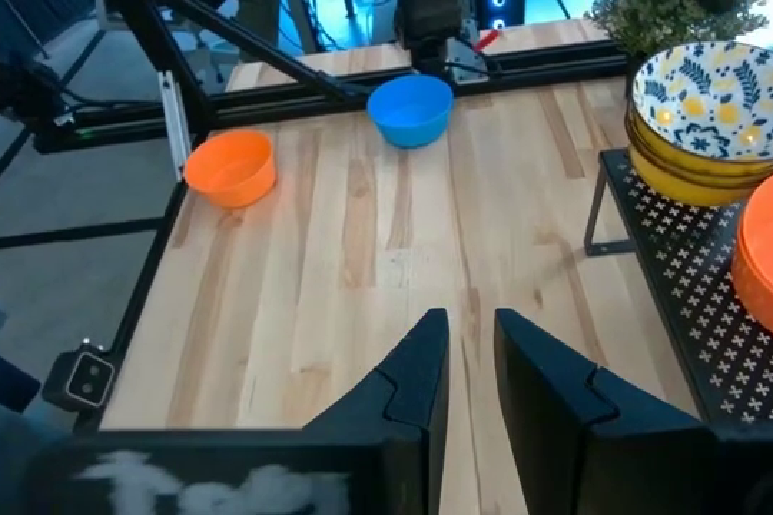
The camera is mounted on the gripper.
Measured at the fingertips, my distance to the cream patterned mini bowl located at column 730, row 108 is 35.1 centimetres.
